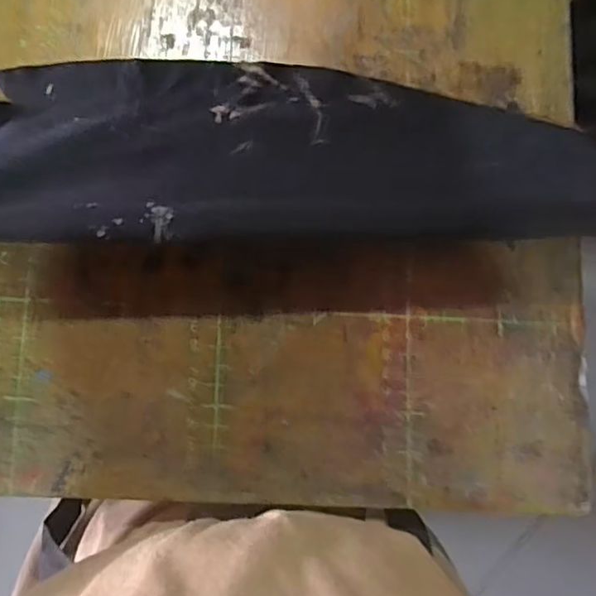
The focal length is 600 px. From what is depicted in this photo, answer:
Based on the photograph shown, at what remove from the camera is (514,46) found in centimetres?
36.2

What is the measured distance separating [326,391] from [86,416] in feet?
0.41

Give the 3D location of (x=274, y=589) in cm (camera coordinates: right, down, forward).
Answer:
(-1.0, 11.6, 24.3)

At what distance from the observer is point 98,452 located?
0.30 meters

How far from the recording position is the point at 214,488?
1.015 feet

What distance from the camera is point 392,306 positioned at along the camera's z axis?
331mm

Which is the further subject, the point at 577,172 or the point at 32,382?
the point at 577,172

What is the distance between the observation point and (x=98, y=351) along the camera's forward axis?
0.30 m

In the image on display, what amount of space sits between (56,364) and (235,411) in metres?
0.10

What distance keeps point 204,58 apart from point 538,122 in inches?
7.67

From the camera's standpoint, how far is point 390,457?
12.73 inches

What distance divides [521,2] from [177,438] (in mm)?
320

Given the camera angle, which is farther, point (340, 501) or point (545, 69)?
point (545, 69)

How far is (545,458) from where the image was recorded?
337mm

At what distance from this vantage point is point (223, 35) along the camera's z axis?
33.3cm

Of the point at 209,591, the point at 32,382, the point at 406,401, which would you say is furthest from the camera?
the point at 406,401

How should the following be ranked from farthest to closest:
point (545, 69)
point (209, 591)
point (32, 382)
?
point (545, 69), point (32, 382), point (209, 591)

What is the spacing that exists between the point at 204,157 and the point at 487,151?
6.12 inches

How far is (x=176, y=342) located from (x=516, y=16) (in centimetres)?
27.6

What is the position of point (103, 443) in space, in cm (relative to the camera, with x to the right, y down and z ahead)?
(-10.0, 7.5, 30.1)

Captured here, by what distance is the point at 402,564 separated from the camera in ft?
0.92

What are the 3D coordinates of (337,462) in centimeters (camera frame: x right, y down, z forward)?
(1.9, 8.6, 32.1)
